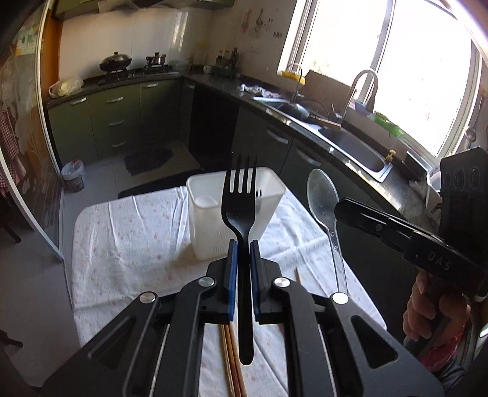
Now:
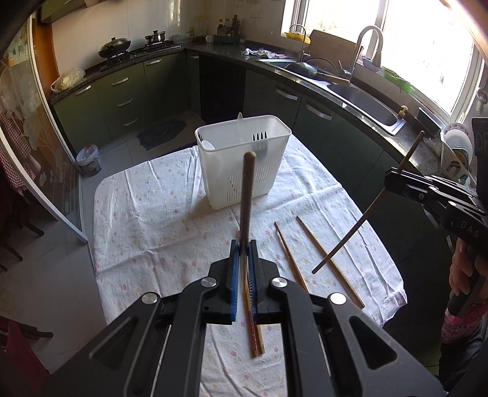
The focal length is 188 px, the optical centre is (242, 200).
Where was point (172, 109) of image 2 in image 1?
[161, 137]
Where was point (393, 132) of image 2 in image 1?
[381, 179]
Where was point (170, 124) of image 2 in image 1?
[158, 152]
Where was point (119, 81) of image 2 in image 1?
[114, 100]
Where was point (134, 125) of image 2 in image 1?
[122, 147]
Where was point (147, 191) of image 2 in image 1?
[130, 231]
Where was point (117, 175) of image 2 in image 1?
[100, 206]
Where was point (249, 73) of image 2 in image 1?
[242, 110]
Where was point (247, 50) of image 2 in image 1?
[242, 86]
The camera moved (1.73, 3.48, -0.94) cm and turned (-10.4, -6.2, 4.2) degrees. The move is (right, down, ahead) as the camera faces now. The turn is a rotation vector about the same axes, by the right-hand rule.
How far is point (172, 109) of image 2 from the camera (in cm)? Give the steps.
Match in image 1: (161, 137)
Lens distortion: too large to triangulate
Depth: about 164.5 cm
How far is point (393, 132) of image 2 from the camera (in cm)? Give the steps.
Match in image 1: (381, 179)
Lens distortion: too large to triangulate
Depth: about 51.5 cm
